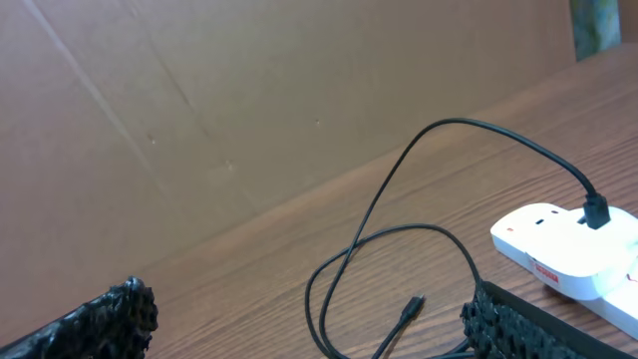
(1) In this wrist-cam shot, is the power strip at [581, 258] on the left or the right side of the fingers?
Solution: Right
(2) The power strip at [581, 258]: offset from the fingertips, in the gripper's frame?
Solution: Right: 7.1 in, down: 2.8 in and forward: 4.2 in
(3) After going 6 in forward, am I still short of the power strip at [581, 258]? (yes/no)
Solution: No
